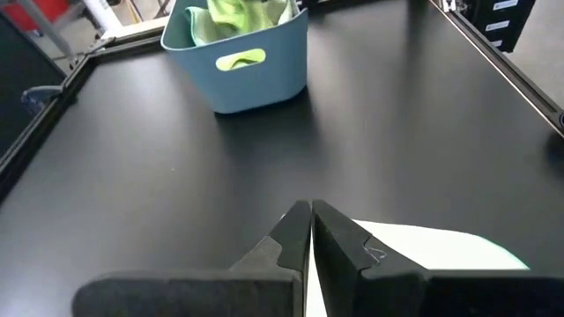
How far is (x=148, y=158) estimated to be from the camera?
40.0 cm

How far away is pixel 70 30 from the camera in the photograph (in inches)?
112.90

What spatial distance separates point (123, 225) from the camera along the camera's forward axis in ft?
1.09

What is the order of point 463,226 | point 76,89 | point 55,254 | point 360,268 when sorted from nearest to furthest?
1. point 360,268
2. point 463,226
3. point 55,254
4. point 76,89

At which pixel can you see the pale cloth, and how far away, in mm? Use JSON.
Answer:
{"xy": [431, 251], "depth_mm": 243}

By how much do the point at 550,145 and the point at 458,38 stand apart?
22.2 cm

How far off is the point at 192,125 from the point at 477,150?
36.6 cm

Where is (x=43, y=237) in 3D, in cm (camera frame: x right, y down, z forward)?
(-29.7, 9.3, 34.8)

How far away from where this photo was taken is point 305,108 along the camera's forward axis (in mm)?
397

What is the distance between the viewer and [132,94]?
20.51 inches

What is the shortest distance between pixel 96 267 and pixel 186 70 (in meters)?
0.25

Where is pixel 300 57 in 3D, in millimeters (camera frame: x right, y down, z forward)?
(19, -128, 351)

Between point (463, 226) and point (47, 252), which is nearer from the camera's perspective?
point (463, 226)

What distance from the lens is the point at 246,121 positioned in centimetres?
40.7

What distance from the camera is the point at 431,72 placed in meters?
0.39

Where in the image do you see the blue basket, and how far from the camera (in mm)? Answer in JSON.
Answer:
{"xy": [247, 79], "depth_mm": 355}

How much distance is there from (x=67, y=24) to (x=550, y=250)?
11.686ft

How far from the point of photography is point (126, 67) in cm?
59.7

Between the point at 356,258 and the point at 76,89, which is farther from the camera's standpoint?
the point at 76,89
